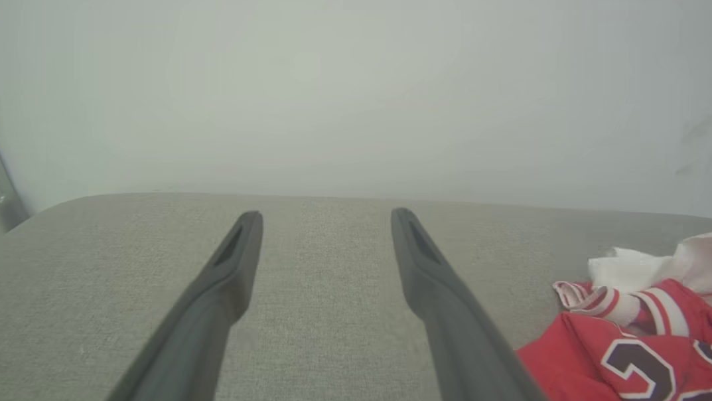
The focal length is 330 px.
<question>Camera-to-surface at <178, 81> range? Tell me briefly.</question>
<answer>Maybe 530 mm.</answer>
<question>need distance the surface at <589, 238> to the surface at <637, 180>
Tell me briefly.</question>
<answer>427 mm</answer>
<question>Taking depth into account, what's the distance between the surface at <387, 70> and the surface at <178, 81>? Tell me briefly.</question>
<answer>About 355 mm.</answer>
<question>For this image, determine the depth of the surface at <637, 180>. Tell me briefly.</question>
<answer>696 mm from the camera.</answer>
